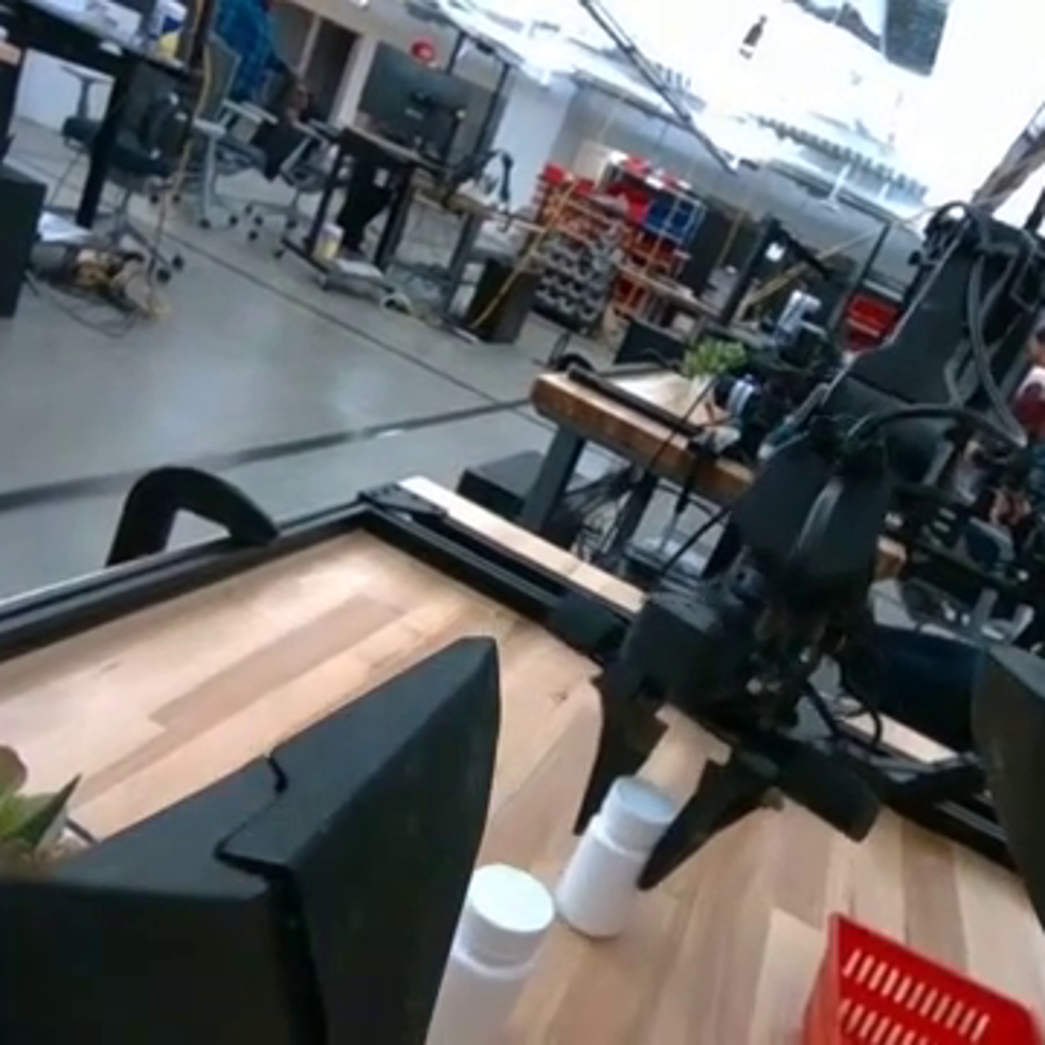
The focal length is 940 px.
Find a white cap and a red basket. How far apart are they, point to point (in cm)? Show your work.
White cap: pixel (506, 915), depth ≈ 35.1 cm
Red basket: pixel (886, 1000), depth ≈ 45.4 cm
Offset across the image ≈ 18.7 cm
Depth offset = 45.4 - 35.1 = 10.3 cm
Distance = √(offset across the image² + depth offset²) = √(18.7² + 10.3²) = 21.3 cm
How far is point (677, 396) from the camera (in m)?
2.095
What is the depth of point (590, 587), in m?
0.868
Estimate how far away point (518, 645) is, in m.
0.722
